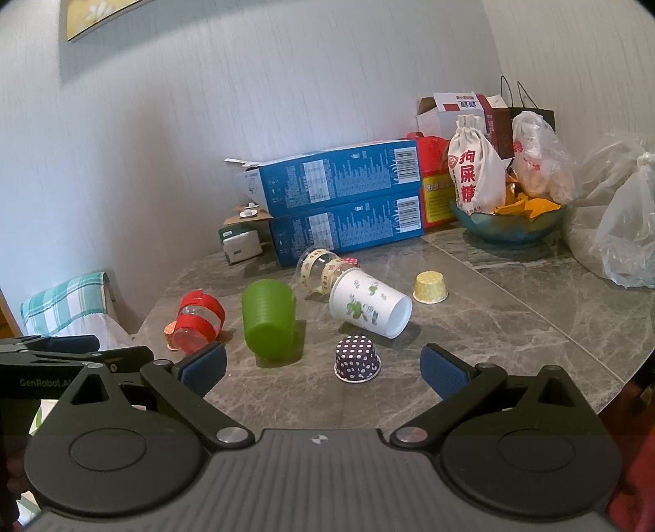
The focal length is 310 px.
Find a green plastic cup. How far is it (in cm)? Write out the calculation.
Location: (269, 300)
Edges: (242, 319), (294, 319)
Size in pixels = 294 - 242 = 52 px
Physical size ~ 6.1 cm
Depth = focal length * physical size / size in pixels = 310 * 6.1 / 52 = 36.4 cm
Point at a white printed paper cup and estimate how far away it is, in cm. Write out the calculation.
Location: (360, 300)
Edges: (332, 288), (410, 316)
Size in pixels = sqrt((410 - 332)**2 + (316 - 288)**2) = 83 px
Physical size ~ 9.5 cm
Depth = focal length * physical size / size in pixels = 310 * 9.5 / 83 = 35.5 cm
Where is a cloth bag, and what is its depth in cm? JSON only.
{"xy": [476, 167], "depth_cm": 45.6}
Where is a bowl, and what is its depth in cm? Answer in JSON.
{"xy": [492, 228], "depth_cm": 45.0}
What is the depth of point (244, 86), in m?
0.66
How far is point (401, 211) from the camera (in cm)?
58.8
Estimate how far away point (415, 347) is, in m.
0.32
